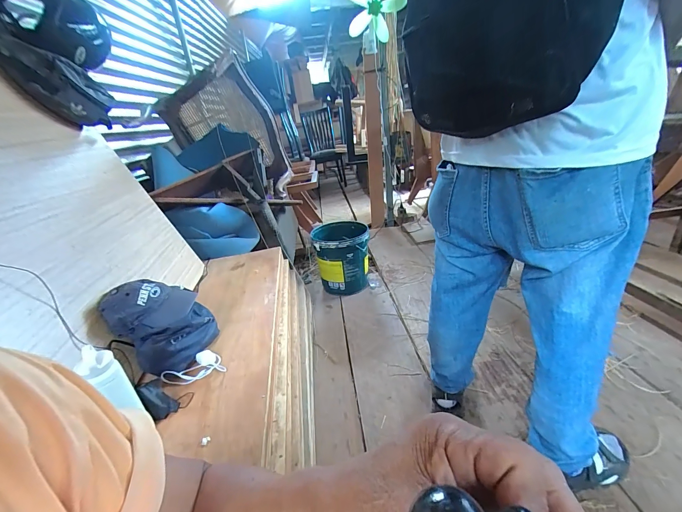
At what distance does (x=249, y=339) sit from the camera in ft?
3.07

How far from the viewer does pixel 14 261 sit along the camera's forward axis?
66.9 centimetres

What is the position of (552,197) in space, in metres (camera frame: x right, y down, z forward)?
(0.364, -0.101, 0.554)

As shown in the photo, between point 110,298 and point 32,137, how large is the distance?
0.52 m

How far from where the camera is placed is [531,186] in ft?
1.87

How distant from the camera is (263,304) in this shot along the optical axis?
1115mm

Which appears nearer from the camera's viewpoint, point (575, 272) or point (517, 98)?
point (517, 98)

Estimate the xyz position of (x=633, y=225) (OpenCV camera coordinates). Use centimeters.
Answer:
(48.7, -5.1, 53.6)

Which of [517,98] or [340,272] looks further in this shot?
[340,272]

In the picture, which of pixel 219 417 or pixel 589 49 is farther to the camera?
pixel 219 417

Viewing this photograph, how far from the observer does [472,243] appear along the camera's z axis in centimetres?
73.8

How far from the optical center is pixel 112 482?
22.1 cm

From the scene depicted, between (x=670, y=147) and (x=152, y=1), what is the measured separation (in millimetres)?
2755

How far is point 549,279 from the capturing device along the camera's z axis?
2.002 feet

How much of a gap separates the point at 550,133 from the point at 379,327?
1066 mm

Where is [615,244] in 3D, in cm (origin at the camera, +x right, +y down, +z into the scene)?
(46.0, -2.0, 54.0)

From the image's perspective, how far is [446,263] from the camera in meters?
0.80

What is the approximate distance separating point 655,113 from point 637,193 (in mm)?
120

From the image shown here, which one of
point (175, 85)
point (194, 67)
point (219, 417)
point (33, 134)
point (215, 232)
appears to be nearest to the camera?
point (219, 417)

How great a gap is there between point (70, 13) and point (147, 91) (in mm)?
817

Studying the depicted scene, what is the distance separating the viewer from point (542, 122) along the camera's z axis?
52.3 cm

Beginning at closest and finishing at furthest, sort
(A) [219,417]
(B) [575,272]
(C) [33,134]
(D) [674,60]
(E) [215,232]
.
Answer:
(B) [575,272]
(A) [219,417]
(C) [33,134]
(D) [674,60]
(E) [215,232]

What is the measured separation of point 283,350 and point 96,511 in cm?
80.1
